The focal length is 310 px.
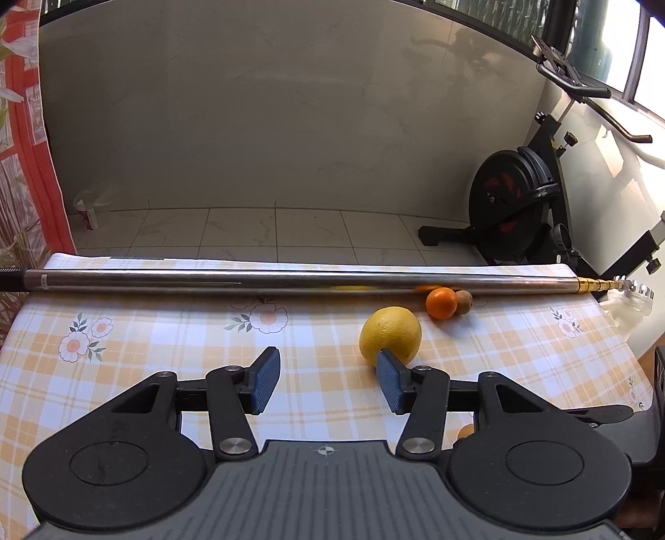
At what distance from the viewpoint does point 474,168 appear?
4.391 ft

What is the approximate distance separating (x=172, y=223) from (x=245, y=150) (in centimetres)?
43.4

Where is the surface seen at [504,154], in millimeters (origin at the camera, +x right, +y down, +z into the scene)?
(742, -528, 1072)

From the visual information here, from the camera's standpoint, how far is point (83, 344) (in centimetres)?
23.8

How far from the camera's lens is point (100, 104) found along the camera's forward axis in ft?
2.79

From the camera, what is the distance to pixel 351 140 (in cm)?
119.3

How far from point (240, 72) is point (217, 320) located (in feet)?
3.44

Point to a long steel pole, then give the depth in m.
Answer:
(249, 279), 0.315 m

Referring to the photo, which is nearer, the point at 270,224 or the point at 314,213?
the point at 270,224

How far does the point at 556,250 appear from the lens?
2.298 feet

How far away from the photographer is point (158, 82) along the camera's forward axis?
0.88 meters

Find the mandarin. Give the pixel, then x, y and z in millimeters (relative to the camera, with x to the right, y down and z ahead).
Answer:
(441, 302), at (127, 24, 330)

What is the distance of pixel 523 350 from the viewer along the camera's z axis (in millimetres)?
324

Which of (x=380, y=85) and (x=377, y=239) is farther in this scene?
(x=377, y=239)

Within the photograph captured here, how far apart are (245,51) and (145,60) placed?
1.297ft

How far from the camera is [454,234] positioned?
1.35 meters

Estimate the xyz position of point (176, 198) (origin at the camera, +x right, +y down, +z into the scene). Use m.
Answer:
(-0.669, -0.368, 1.240)

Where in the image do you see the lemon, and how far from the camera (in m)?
(390, 334), 0.255 m

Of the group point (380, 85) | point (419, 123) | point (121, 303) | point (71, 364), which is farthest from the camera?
point (419, 123)

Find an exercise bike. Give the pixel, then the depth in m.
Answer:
[515, 207], 1.015 m

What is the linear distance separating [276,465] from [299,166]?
1305mm
